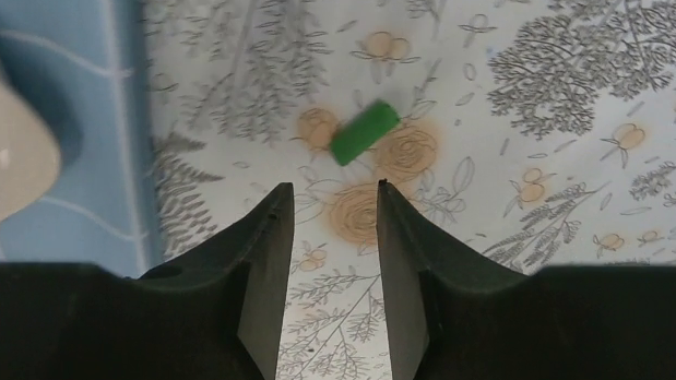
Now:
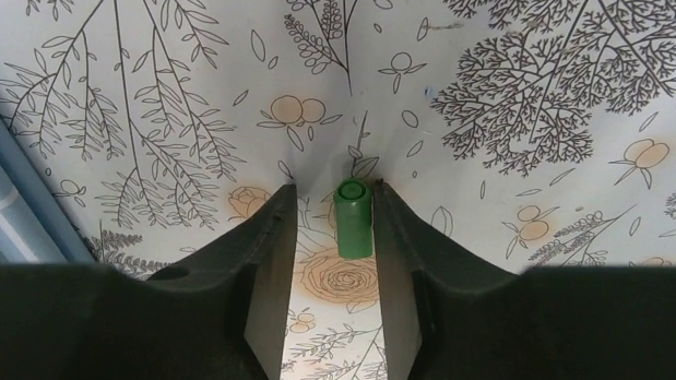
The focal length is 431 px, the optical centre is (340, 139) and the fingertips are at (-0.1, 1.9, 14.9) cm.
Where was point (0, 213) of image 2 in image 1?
[121, 81]
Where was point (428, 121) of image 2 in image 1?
[482, 77]
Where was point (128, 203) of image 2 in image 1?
[208, 108]
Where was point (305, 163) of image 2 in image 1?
[376, 95]
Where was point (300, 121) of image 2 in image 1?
[386, 57]
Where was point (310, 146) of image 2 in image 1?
[385, 81]
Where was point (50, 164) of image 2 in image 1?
[156, 55]
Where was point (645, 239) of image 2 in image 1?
[610, 215]
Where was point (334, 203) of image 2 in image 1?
[386, 139]
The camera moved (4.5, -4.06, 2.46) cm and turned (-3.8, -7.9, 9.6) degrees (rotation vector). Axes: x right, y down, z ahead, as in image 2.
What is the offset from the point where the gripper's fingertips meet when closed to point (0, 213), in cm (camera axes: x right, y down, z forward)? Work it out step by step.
Same point in image 1: (121, 81)
Lens distortion: small
Without the rotation = (121, 81) rotated by (3.8, 7.9, -9.6) degrees = (181, 87)
Shift in x = 181 - 0 = 181 px
Pixels from centre = 181 - 340 = -159 px
Depth = (focal length × move right - pixels from centre × move ahead) / shift = (431 × 4.5 - (-159) × 2.46) / 181 = (1939.5 - (-391.14)) / 181 = 2330.64 / 181 = 12.9 cm
Right of the camera ≈ -10.3 cm
Down from the camera ≈ 2.3 cm
From the fingertips = (right, down, depth) - fingertips = (-10.3, 2.3, 12.9) - (-0.1, 1.9, 14.9) = (-10.2, 0.4, -2.0) cm
Would the fingertips close on that exact spot? no
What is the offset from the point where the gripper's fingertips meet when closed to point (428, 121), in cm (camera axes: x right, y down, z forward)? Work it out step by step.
Same point in image 1: (482, 77)
Lens distortion: small
Without the rotation = (482, 77) rotated by (3.8, 7.9, -9.6) degrees = (538, 13)
Shift in x = 538 - 428 = 110 px
Pixels from centre = 538 - 340 = 198 px
Depth = (focal length × move right - pixels from centre × move ahead) / shift = (431 × 4.5 - 198 × 2.46) / 110 = (1939.5 - 487.08) / 110 = 1452.42 / 110 = 13.2 cm
Right of the camera = (x - centre x) × depth / focal length = (428 - 340) × 13.2 / 431 = 2.7 cm
Down from the camera = (y - centre y) × depth / focal length = (121 - 139) × 13.2 / 431 = -0.6 cm
From the fingertips = (right, down, depth) - fingertips = (2.7, -0.6, 13.2) - (-0.1, 1.9, 14.9) = (2.8, -2.5, -1.7) cm
Would the fingertips close on that exact spot? no
